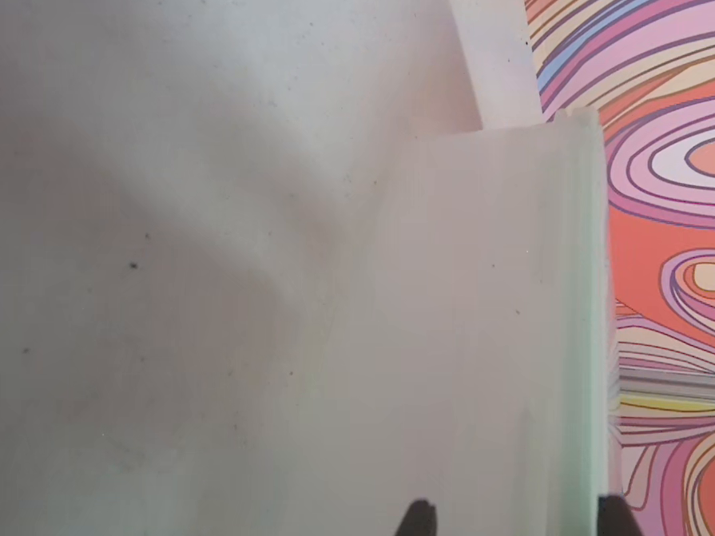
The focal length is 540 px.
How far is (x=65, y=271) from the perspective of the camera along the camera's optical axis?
0.10m

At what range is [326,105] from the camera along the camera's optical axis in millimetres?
159

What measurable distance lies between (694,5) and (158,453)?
43.3 centimetres

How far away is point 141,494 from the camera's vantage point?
117mm

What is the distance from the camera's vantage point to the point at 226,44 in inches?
4.95

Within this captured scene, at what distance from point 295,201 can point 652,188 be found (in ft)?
1.60

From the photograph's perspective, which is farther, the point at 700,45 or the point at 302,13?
the point at 700,45

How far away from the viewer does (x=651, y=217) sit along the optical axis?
54.1 centimetres

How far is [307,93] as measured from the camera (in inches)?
5.91

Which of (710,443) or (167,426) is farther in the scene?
(710,443)

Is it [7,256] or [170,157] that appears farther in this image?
[170,157]

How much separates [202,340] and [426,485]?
55mm

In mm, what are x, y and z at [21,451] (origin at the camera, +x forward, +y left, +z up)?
(98, 47, -25)

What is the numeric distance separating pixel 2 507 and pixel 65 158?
49mm

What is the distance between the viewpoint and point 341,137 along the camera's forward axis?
16.5cm

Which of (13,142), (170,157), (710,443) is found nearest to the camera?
(13,142)

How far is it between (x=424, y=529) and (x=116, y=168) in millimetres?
78

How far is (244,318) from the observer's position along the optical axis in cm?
13.6

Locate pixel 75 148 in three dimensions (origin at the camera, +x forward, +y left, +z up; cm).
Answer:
(10.1, 4.3, 1.8)

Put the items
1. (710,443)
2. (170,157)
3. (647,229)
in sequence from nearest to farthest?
(170,157)
(647,229)
(710,443)

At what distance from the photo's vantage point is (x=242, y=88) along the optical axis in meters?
0.13

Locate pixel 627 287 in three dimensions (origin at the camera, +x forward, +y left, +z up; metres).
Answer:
(0.651, -0.356, -0.026)

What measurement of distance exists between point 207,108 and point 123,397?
0.178ft
